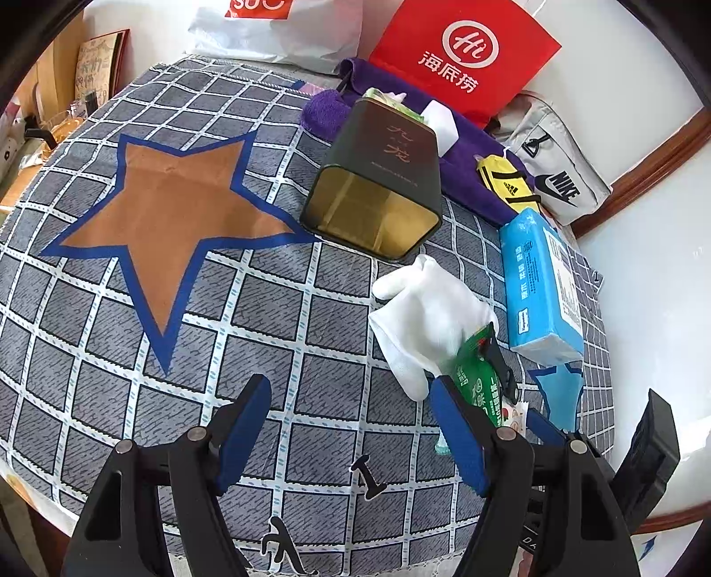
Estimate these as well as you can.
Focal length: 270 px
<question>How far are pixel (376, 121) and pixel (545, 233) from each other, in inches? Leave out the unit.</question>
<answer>8.4</answer>
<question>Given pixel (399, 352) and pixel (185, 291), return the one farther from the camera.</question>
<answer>pixel (399, 352)</answer>
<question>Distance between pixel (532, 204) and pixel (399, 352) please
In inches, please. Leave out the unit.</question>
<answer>12.2</answer>
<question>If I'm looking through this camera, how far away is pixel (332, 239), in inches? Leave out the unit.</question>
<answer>7.4</answer>
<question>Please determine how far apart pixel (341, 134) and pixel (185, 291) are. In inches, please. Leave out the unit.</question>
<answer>5.3</answer>
